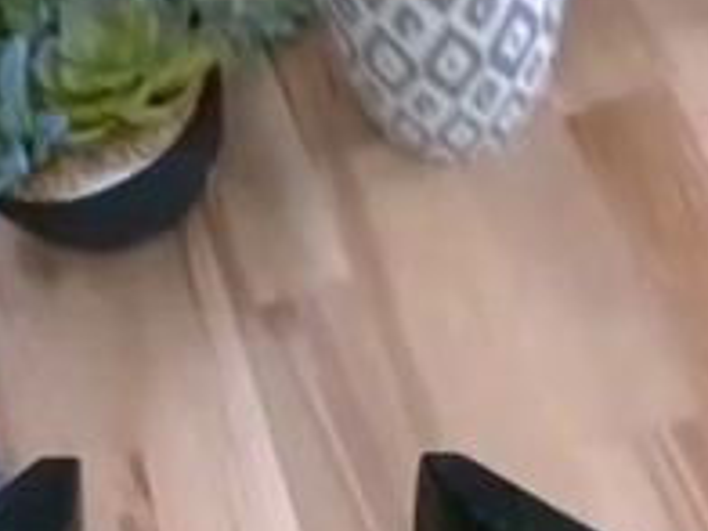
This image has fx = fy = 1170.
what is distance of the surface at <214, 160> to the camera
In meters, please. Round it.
0.45 m
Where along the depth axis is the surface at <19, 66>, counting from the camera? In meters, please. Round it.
0.36 m
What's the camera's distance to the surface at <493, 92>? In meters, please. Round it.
0.39 m
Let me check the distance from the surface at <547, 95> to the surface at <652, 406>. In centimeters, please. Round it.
12 cm
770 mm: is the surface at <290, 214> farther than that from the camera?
no
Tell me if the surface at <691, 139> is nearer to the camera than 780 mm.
yes
